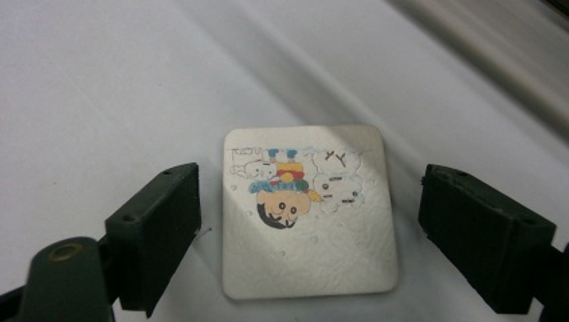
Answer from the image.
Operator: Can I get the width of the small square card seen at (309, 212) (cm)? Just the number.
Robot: 5.8
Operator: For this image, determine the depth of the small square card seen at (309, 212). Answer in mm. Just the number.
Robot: 100
